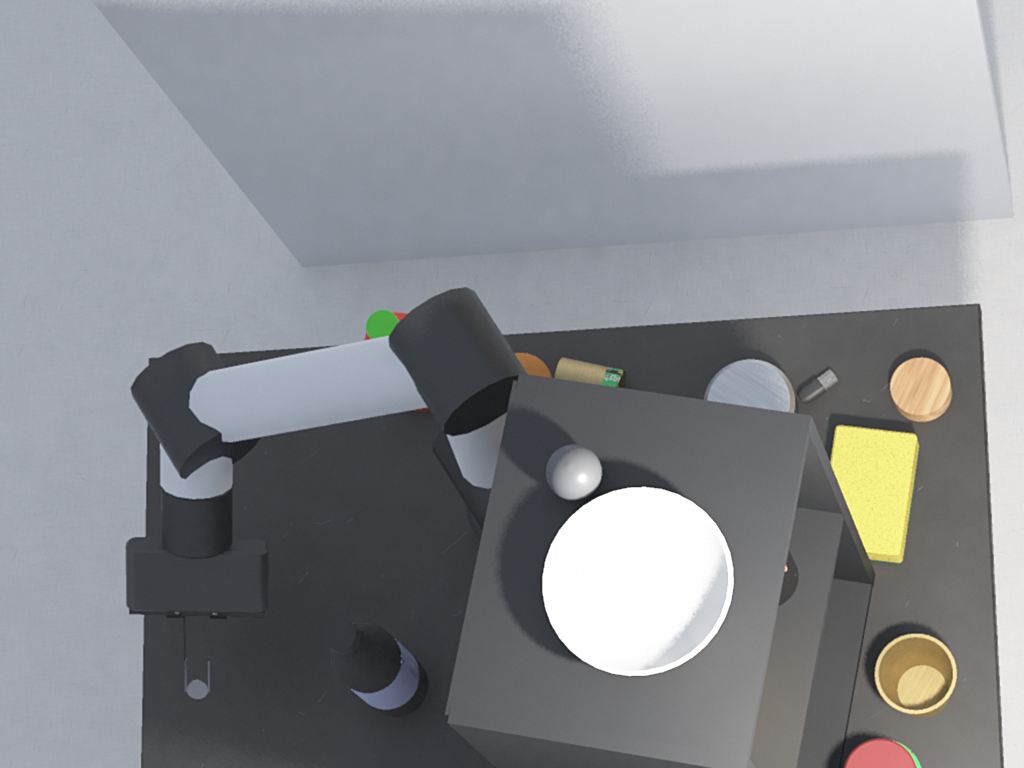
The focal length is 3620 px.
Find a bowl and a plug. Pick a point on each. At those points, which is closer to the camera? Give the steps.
Bowl: pixel (637, 581), depth ~ 276.8 cm
Plug: pixel (816, 387), depth ~ 334.2 cm
Compare the depths: 276.8 < 334.2
Closer: bowl
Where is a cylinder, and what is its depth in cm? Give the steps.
Pixel: (921, 389)
Edge pixels: (911, 359), (931, 419)
Size in pixels = sqrt((931 - 911)**2 + (419 - 359)**2) = 63 px
Real size ~ 5.9 cm
Depth = focal length * real size / size in pixels = 3620 * 5.9 / 63 = 339.0 cm
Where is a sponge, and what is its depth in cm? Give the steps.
Pixel: (877, 486)
Edge pixels: (862, 541), (878, 430)
Size in pixels = sqrt((878 - 862)**2 + (541 - 430)**2) = 112 px
Real size ~ 10.4 cm
Depth = focal length * real size / size in pixels = 3620 * 10.4 / 112 = 336.1 cm
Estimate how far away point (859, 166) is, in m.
3.878
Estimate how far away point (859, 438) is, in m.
3.293
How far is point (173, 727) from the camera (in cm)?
338.0
